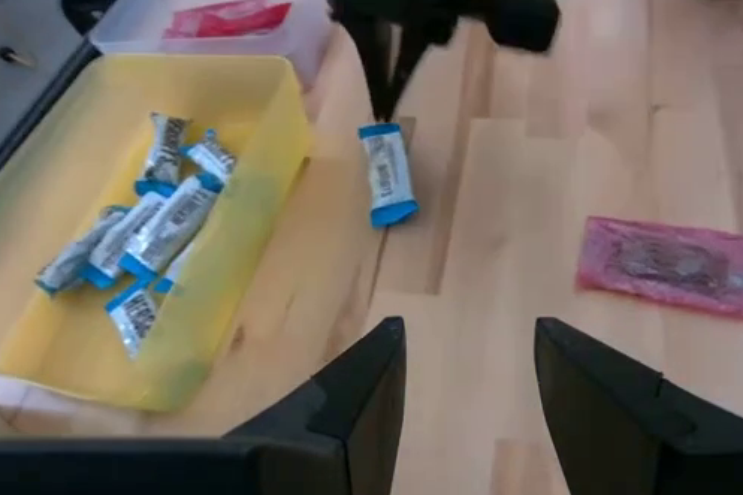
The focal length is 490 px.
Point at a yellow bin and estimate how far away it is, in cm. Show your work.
Location: (36, 338)
Endpoints: (43, 384), (187, 55)
Span in pixels = √((187 − 43)² + (384 − 55)²) = 359 px
True span ≈ 25.7 cm
Distance from the camera = focal length × true span ÷ span in pixels = 490 × 25.7 ÷ 359 = 35.1 cm
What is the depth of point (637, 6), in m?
0.414
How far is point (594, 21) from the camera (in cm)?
41.3
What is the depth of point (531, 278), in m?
0.302
